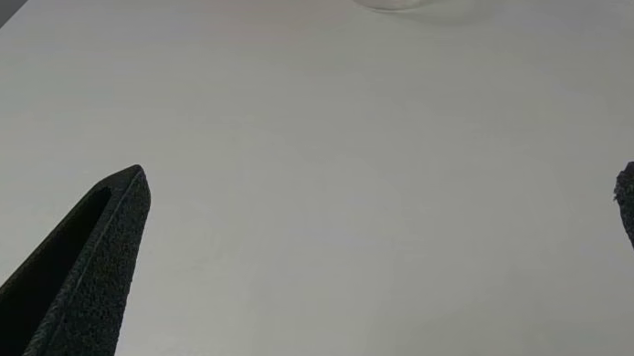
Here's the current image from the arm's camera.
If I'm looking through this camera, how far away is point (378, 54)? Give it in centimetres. 41.2
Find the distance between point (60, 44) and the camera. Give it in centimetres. 42.6
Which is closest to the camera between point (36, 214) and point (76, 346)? point (76, 346)
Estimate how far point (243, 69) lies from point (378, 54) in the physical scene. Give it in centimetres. 9.4
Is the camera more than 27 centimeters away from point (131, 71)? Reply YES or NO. YES.
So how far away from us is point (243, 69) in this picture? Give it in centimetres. 40.0
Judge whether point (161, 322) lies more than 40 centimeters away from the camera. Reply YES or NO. NO.
